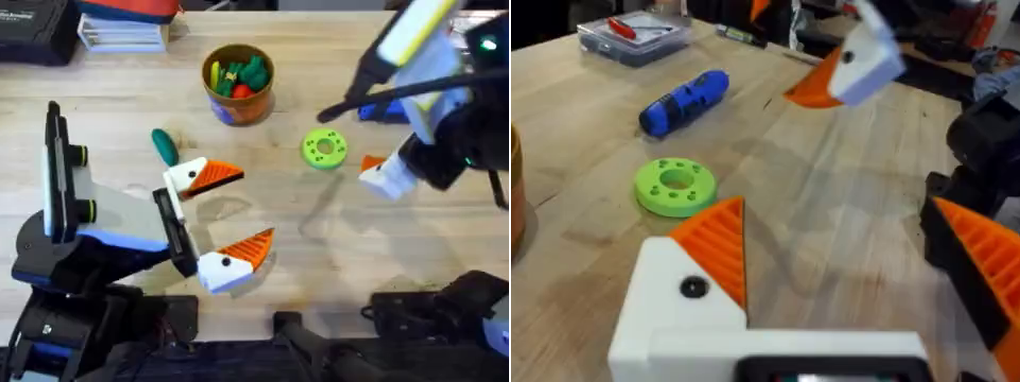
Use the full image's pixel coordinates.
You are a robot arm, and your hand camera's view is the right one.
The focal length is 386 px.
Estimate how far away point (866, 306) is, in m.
0.362
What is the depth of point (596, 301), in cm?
31.4
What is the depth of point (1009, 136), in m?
0.356
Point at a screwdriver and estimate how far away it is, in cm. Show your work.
Pixel: (682, 103)
Endpoints: (676, 88), (694, 118)
Span in pixels = √((694 − 676)² + (118 − 88)²) = 35 px
Real span ≈ 4.9 cm
Depth = focal length × real span ÷ span in pixels = 386 × 4.9 ÷ 35 = 54.0 cm
